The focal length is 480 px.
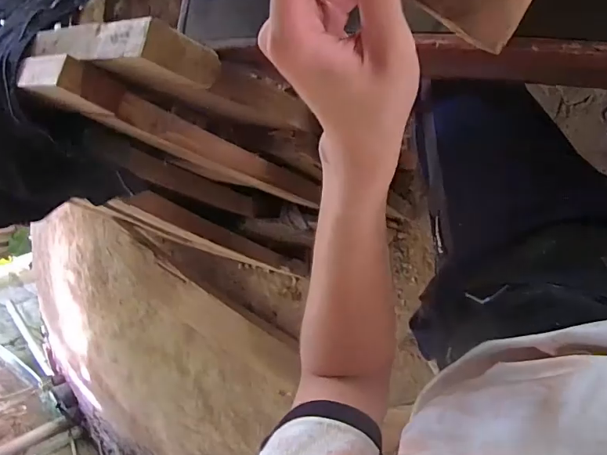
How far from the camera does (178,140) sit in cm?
62.0

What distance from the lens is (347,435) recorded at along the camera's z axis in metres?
0.348

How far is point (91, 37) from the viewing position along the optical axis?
451mm

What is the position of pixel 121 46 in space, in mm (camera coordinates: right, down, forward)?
(-184, -159, 416)

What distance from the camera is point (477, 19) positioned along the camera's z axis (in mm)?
292

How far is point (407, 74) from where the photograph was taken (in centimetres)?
23.7

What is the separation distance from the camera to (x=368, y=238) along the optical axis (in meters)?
0.324

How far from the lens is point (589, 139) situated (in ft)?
2.961

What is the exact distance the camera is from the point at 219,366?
1545mm

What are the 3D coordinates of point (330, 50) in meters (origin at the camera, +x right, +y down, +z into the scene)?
(0.011, -0.086, 0.226)

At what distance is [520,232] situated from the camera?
466 millimetres

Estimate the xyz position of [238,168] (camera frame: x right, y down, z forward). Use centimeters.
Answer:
(-9.7, -8.3, 70.4)
